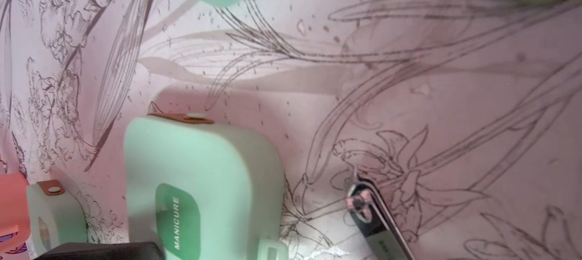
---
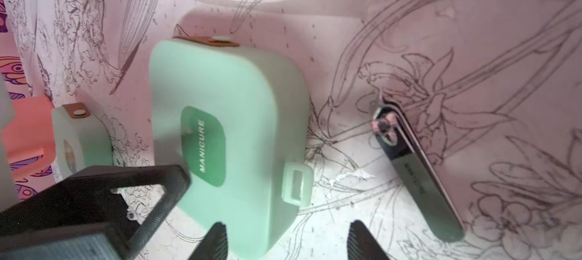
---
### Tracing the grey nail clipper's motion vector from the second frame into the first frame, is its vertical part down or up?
down

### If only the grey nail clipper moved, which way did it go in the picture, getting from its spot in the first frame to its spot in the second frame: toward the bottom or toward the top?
toward the top

